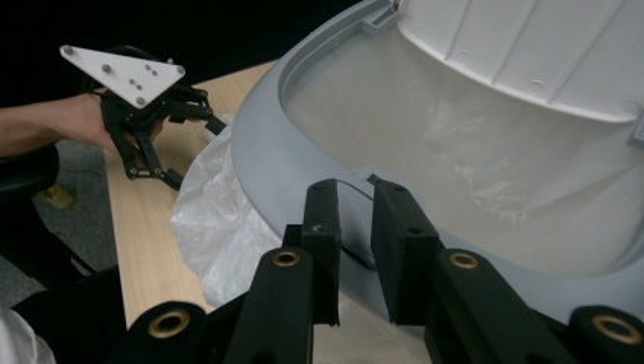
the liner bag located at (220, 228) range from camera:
14.4 cm
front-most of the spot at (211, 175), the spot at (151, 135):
The spot at (211, 175)
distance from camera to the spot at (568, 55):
17.2 cm
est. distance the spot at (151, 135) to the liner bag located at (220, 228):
27.7 cm
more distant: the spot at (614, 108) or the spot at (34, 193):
The spot at (34, 193)
